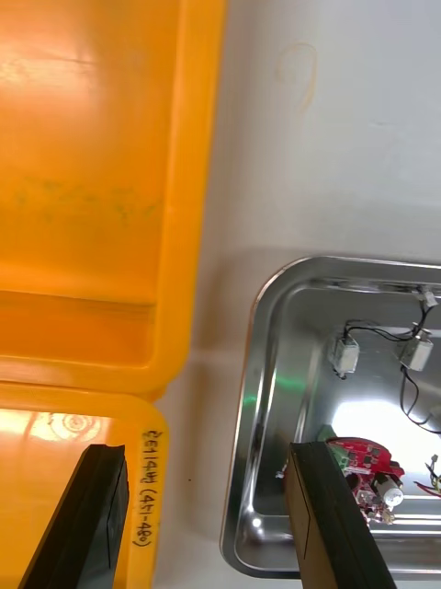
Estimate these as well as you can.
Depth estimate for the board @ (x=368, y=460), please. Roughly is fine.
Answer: 0.27 meters.
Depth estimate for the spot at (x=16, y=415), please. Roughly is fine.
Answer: 0.26 meters.
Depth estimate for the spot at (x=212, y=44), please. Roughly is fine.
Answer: 0.13 meters.
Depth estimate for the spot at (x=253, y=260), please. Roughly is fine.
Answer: 0.23 meters.
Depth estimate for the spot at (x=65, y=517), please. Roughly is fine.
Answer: 0.08 meters.
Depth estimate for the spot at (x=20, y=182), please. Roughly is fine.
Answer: 0.21 meters.
